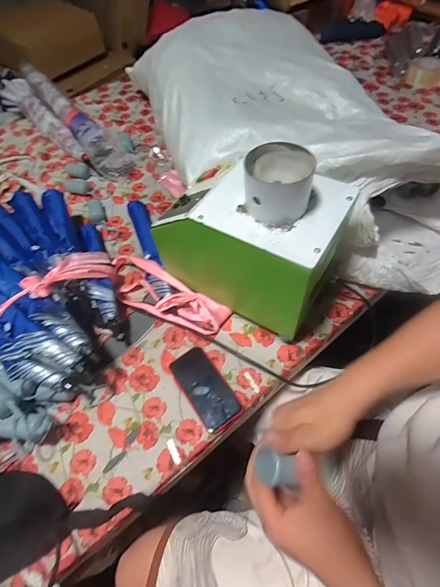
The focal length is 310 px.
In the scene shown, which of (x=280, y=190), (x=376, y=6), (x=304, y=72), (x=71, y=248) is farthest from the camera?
(x=376, y=6)

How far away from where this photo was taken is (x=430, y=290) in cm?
60.7

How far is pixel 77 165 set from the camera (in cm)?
85.8

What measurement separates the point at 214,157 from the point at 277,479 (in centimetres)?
63.2

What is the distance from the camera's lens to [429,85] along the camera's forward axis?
1.037m

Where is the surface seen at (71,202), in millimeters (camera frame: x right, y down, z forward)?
(-391, -238, 806)

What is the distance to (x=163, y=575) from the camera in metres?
0.417

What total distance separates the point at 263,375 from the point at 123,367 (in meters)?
0.258

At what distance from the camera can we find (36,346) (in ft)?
1.544

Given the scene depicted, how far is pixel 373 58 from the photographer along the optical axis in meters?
1.102

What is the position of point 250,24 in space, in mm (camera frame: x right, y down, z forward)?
(80, -708, 809)

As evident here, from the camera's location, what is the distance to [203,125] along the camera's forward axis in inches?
29.81

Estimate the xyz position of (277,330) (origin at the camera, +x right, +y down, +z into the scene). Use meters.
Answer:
(0.105, 0.069, 0.564)

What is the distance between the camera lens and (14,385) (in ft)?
1.632

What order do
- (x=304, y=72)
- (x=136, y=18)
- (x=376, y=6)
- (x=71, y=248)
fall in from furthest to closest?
1. (x=136, y=18)
2. (x=376, y=6)
3. (x=304, y=72)
4. (x=71, y=248)

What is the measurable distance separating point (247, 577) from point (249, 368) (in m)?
0.282

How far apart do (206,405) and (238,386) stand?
63 millimetres

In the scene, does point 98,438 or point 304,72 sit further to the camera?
point 304,72

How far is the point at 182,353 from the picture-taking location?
574mm

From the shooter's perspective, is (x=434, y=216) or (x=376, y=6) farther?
(x=376, y=6)

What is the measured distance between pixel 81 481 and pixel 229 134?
716 mm

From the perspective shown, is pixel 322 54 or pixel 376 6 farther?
pixel 376 6

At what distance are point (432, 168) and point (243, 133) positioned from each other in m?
0.374
